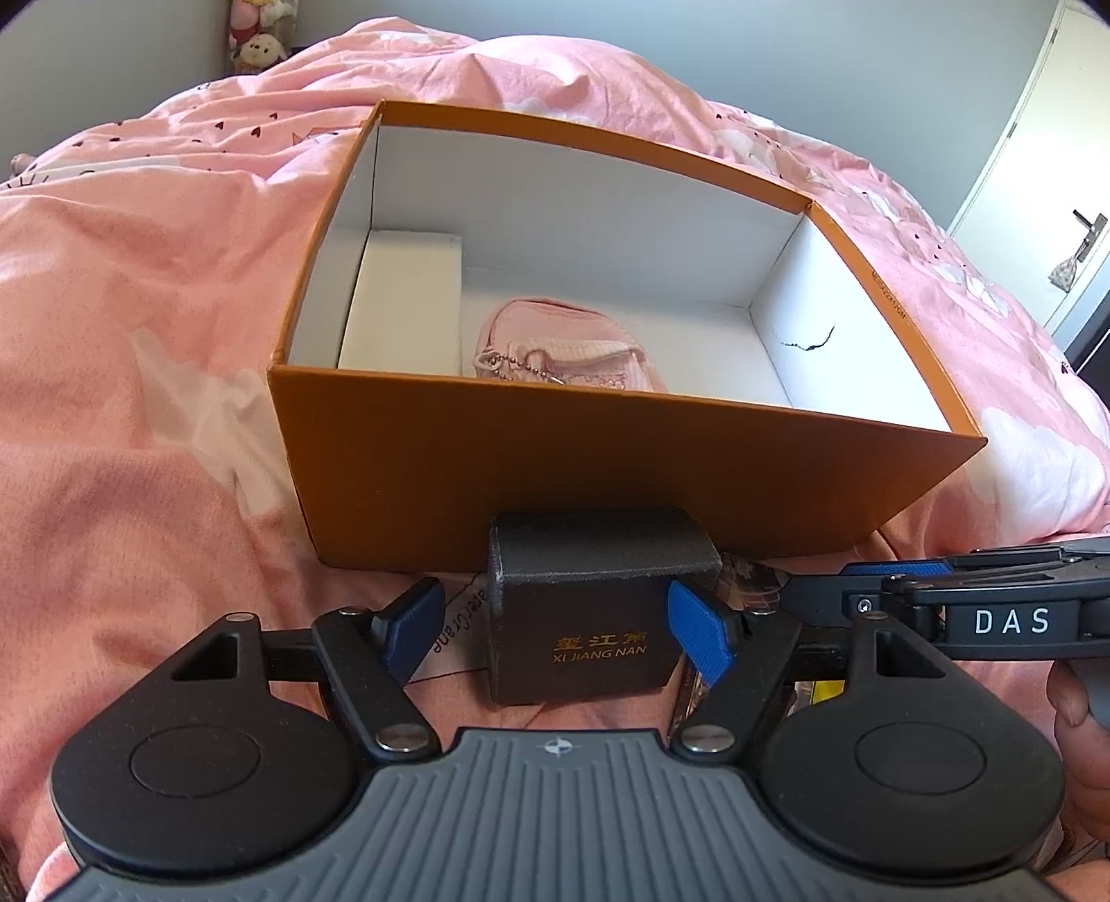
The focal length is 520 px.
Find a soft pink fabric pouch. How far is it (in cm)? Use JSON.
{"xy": [538, 339], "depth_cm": 19.4}
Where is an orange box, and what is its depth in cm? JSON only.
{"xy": [811, 415], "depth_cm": 13.9}
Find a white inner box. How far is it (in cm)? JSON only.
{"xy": [734, 293], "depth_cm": 34.7}
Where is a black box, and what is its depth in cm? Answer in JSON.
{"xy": [576, 590], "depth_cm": 13.5}
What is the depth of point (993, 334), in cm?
31.9
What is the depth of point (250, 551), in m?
0.144
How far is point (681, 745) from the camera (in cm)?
6.0
